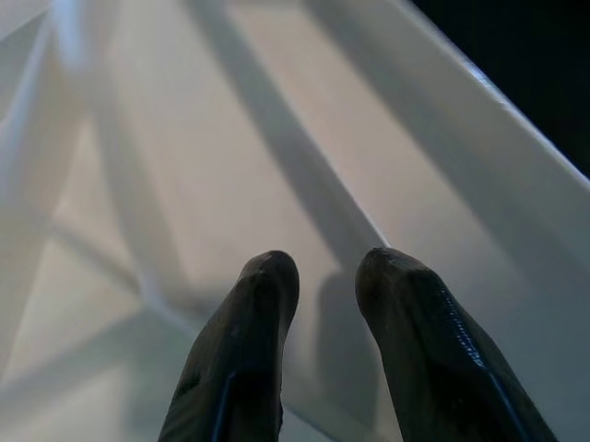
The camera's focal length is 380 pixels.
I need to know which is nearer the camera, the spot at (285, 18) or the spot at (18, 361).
The spot at (18, 361)
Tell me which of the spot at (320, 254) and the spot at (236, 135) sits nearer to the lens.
The spot at (320, 254)
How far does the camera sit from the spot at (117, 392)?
11.7 centimeters
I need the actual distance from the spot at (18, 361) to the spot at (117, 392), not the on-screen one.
4.0 centimeters
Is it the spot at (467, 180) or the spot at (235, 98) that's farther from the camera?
The spot at (235, 98)
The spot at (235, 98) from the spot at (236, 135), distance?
1.9 centimeters
